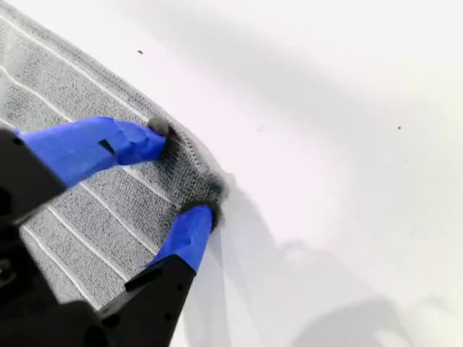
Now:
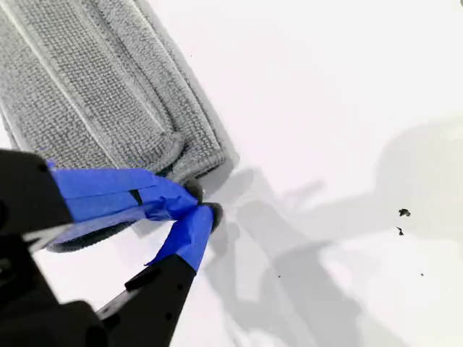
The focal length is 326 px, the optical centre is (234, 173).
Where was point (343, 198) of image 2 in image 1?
out of view
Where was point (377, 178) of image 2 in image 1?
out of view
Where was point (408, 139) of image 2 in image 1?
out of view
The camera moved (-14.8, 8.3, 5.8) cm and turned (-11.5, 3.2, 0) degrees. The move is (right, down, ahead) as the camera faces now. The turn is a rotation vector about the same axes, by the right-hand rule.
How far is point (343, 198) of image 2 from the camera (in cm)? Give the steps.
In image 1: out of view, so can't triangulate
Depth by eye ≈ 12.2 cm
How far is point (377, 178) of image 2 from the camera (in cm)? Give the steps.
In image 1: out of view, so can't triangulate
Depth by eye ≈ 11.5 cm
